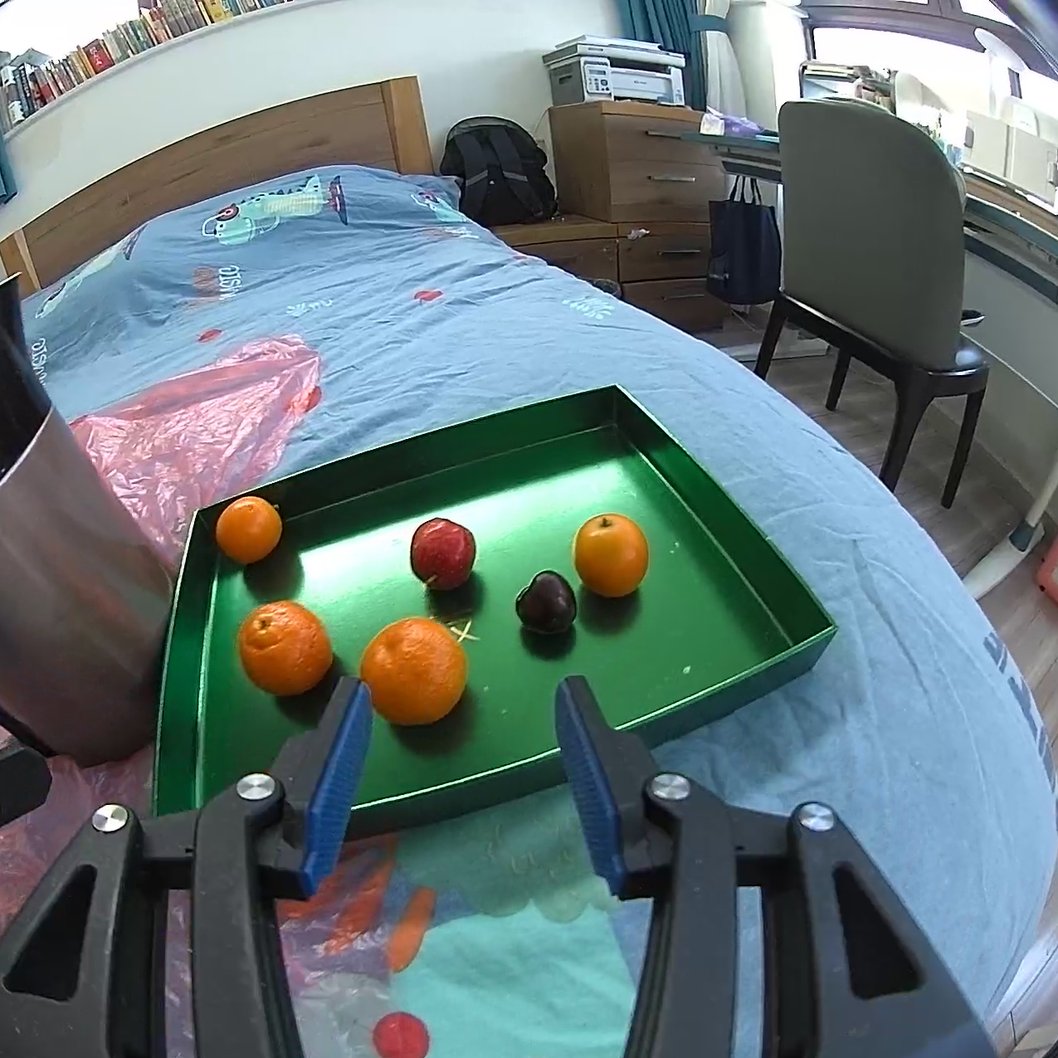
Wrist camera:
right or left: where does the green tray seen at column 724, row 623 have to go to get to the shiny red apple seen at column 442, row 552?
Left.
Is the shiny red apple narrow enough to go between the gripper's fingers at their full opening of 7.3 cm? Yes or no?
Yes.
